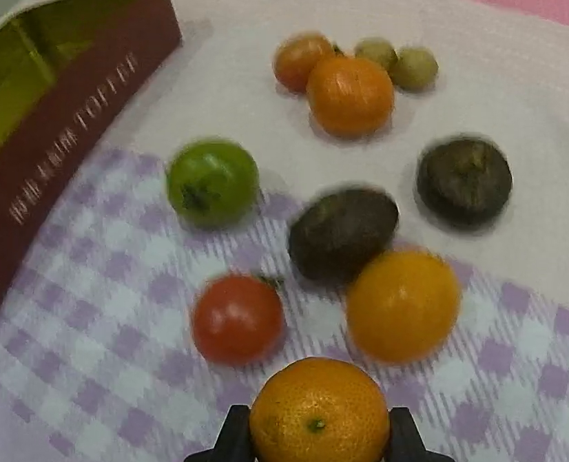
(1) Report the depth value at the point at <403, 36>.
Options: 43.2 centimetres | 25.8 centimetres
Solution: 25.8 centimetres
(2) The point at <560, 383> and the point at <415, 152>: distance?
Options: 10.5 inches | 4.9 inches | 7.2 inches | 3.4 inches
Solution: 4.9 inches
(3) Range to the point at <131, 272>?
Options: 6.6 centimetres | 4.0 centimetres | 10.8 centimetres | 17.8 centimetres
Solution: 17.8 centimetres
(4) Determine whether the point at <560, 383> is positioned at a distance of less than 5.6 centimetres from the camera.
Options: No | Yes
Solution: No
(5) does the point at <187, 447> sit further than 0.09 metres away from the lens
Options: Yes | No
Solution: Yes
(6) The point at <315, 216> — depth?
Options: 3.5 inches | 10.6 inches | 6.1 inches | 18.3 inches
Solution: 6.1 inches
